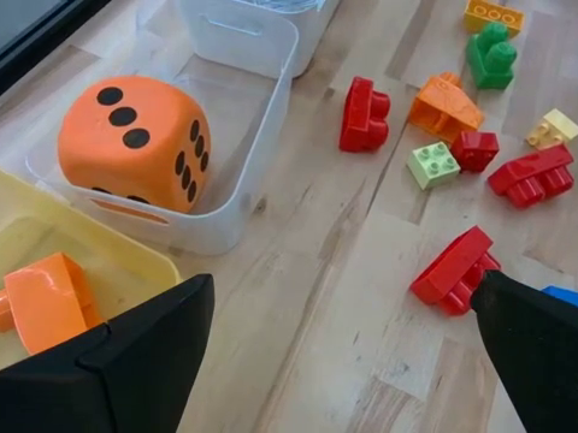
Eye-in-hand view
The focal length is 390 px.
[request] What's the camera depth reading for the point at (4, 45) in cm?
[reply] Approximately 38.7 centimeters
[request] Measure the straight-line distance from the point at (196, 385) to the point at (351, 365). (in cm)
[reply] Approximately 10.7 centimeters
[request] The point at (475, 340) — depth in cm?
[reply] Approximately 28.1 centimeters
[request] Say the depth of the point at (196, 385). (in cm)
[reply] Approximately 26.6 centimeters
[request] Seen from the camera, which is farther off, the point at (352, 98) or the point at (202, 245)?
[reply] The point at (352, 98)
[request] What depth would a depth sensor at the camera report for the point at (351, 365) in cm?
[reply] Approximately 27.3 centimeters
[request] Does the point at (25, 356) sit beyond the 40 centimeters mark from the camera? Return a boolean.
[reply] False
